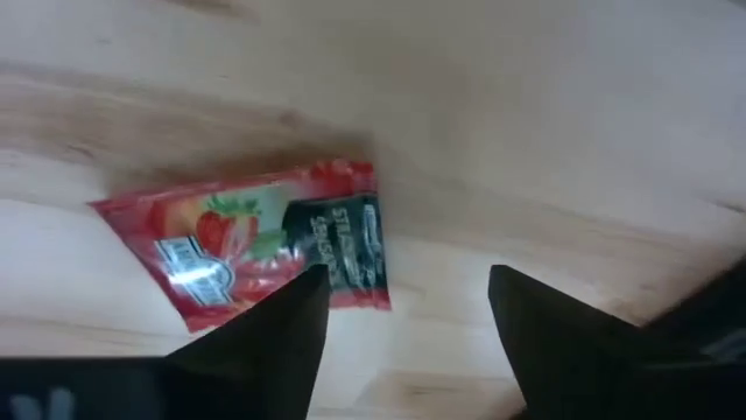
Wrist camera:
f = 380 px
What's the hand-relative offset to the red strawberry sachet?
Left 0.054 m, up 0.010 m and forward 0.005 m
